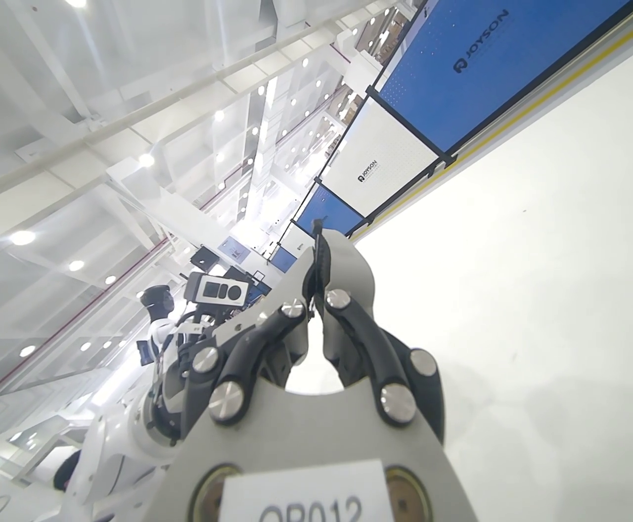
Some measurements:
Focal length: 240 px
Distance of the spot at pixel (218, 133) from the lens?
22.5ft
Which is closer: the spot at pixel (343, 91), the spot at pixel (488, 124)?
the spot at pixel (488, 124)
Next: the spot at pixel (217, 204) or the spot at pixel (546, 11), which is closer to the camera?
the spot at pixel (546, 11)
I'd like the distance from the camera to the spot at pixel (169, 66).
17.8ft
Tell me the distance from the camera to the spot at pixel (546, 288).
0.6ft
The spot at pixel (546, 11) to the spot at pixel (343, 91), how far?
26.3ft
